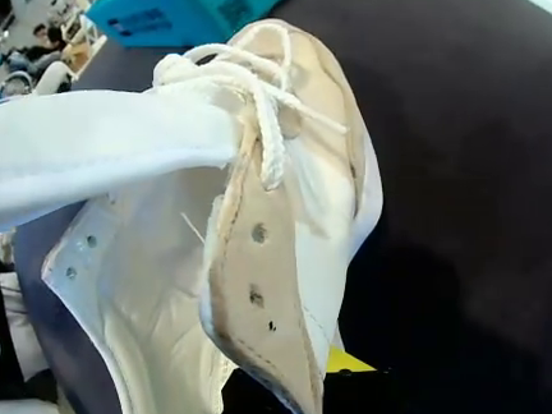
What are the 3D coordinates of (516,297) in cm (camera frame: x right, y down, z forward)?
(17.6, 6.1, 13.0)

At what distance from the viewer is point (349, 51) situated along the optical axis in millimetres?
232

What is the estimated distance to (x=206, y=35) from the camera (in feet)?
0.914

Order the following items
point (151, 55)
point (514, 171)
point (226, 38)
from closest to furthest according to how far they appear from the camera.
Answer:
point (514, 171) < point (226, 38) < point (151, 55)

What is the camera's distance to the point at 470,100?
0.584ft

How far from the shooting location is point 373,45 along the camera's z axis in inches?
8.86

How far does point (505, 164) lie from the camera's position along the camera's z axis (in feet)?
0.512

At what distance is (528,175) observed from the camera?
0.146 m

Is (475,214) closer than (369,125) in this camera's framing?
Yes

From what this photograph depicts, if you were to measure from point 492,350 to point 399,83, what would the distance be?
23.5cm

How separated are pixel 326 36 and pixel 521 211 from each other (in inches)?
9.98

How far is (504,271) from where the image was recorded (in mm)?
139

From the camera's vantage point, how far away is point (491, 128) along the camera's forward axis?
0.166 meters

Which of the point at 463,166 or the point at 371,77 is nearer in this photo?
the point at 463,166

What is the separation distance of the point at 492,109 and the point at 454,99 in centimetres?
3.8

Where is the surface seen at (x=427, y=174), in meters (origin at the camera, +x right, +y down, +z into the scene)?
(0.112, -0.028, 0.179)

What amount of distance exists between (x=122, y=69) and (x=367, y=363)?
1.926 ft
